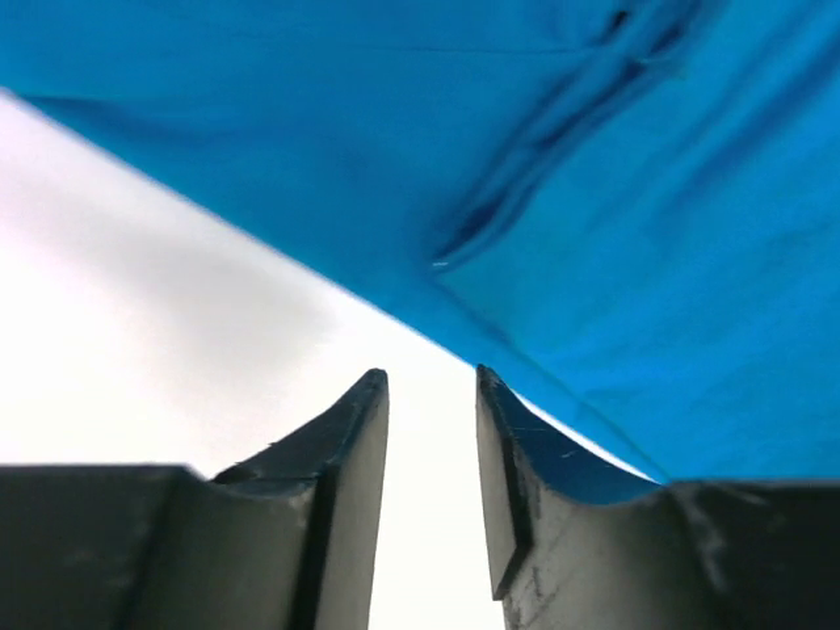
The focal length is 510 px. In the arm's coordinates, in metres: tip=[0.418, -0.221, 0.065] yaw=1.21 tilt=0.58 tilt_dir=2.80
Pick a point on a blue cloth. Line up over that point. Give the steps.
Blue cloth: pixel (551, 171)
Where the gripper would land: (432, 336)
Gap right in the image ≈ 0.037 m
Gap up in the image ≈ 0.058 m
Image right, in the arm's axes = (cos(yaw), sin(yaw)) = (cos(1.21), sin(1.21)) = (0.353, 0.936)
Image up, in the arm's axes = (-sin(yaw), cos(yaw)) = (-0.936, 0.353)
Move = gap right × image right + gap up × image up = 0.037 × (0.353, 0.936) + 0.058 × (-0.936, 0.353) = (-0.041, 0.055) m
Goal = tip + move = (0.418, -0.221) + (-0.041, 0.055) = (0.377, -0.166) m
Length of the move = √((-0.041)² + 0.055²) = 0.069 m
Lined up before the move (within 0.02 m)? 0.069 ≥ 0.02, so no
